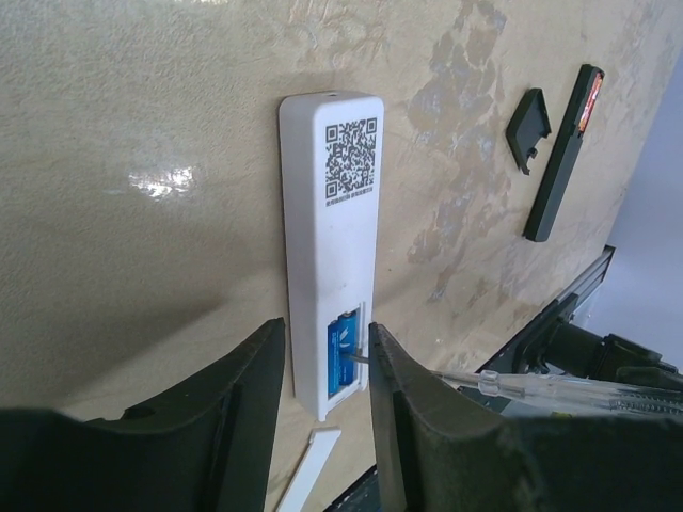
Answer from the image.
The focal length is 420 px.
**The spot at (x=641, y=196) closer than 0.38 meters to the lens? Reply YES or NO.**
NO.

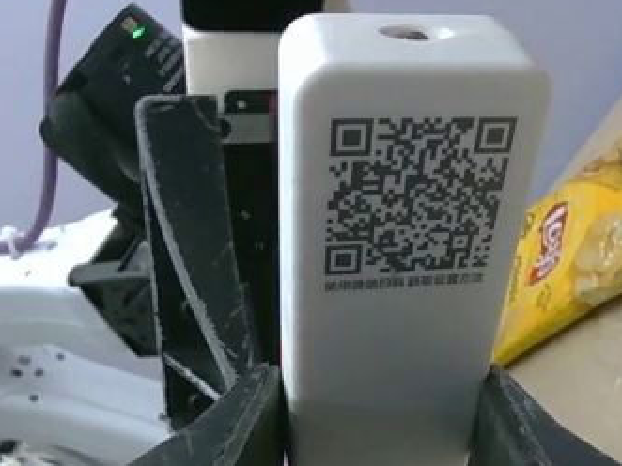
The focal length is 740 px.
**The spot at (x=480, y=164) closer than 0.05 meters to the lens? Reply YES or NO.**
NO.

